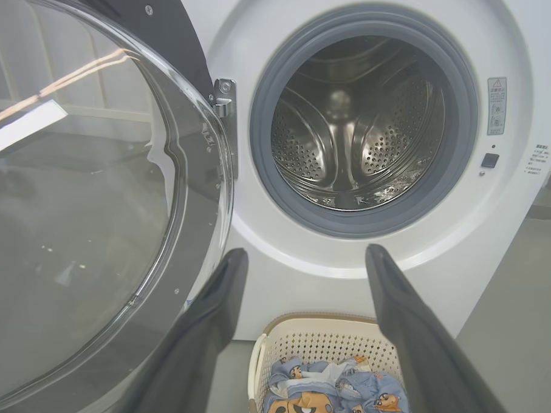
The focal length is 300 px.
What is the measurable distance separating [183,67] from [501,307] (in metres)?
0.939

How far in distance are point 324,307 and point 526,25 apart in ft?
1.745

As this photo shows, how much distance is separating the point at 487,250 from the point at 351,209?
0.822ft

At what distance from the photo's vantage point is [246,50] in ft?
1.222

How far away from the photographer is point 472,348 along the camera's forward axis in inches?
25.66

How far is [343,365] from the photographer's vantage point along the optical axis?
57.6 cm

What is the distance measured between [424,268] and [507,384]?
0.355 metres

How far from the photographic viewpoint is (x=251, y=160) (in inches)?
17.64

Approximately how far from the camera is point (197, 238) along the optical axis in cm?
36.4

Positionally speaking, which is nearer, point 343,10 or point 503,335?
point 343,10

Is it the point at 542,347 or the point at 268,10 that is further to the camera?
the point at 542,347

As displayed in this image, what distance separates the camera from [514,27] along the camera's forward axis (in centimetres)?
32.0

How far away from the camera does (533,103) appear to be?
0.360 meters

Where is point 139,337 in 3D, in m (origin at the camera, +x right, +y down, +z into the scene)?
(-0.151, 0.146, 0.359)

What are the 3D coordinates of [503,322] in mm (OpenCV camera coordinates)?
(589, 303, 718)

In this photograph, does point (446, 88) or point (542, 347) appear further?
point (542, 347)

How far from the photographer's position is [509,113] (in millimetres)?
384
